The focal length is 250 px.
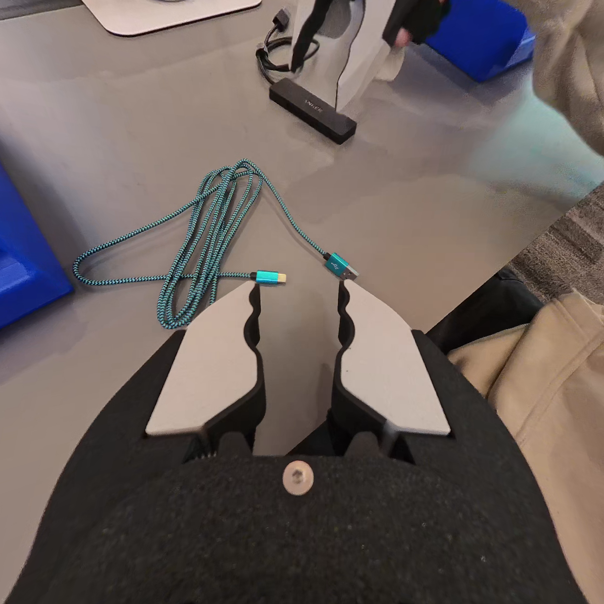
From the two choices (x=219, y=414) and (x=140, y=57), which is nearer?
(x=219, y=414)

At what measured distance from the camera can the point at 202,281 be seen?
19.1 centimetres

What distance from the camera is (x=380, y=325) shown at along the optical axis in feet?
0.307

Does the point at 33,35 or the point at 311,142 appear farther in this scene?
the point at 33,35

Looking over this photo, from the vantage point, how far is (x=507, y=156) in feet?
0.981

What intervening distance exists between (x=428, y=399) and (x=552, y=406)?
30.3cm

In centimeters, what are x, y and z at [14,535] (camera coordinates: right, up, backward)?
(-16.2, -13.2, -14.3)

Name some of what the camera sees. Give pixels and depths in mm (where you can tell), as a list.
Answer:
- black hub (312, 109): 282 mm
- grey desk (114, 131): 258 mm
- teal braided usb cable (209, 235)
- blue bin (23, 261): 140 mm

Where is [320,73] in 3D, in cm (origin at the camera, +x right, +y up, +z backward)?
(2.3, 29.3, -32.5)

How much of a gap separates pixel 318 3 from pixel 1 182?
28.8 centimetres

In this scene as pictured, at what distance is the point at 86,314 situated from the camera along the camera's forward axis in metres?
0.191

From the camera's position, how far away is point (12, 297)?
0.488 ft

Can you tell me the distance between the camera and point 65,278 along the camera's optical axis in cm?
19.1

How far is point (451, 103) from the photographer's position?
32.7 centimetres

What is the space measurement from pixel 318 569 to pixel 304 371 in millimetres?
152

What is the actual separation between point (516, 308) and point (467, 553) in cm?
46.2

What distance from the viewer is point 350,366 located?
78 millimetres

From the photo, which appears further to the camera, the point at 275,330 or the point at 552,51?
the point at 552,51
